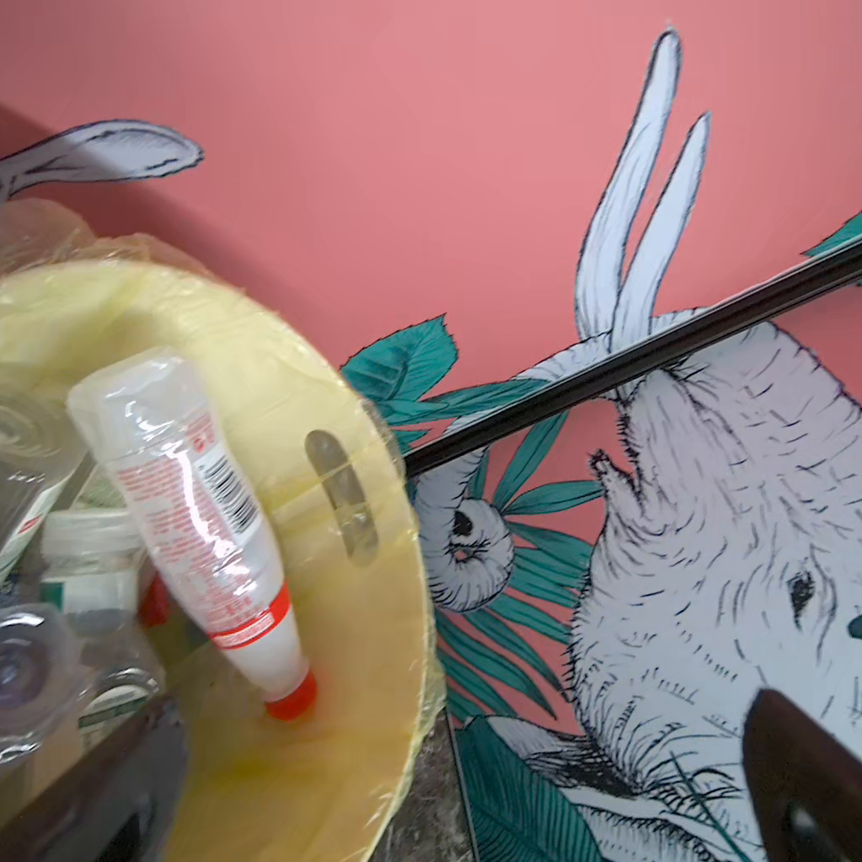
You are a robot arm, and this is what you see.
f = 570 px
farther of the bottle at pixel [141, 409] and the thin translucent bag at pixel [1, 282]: the bottle
